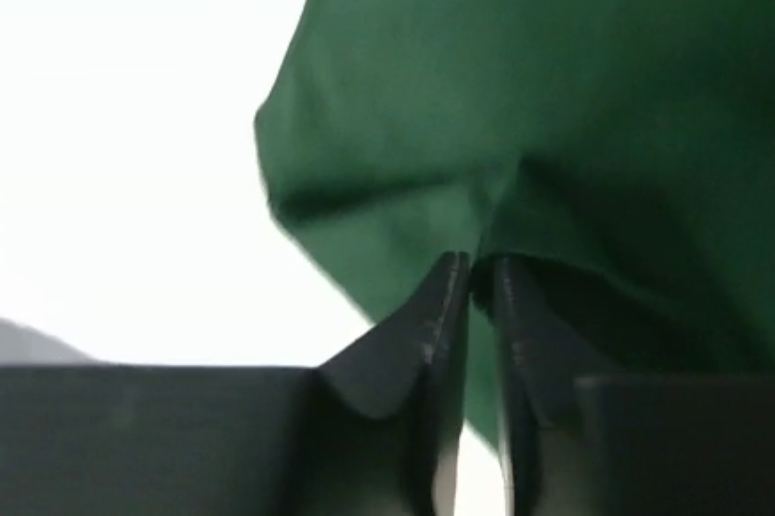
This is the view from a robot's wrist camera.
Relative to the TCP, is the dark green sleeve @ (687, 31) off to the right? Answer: Yep
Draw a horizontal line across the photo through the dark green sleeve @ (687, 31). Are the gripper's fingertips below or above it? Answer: Below
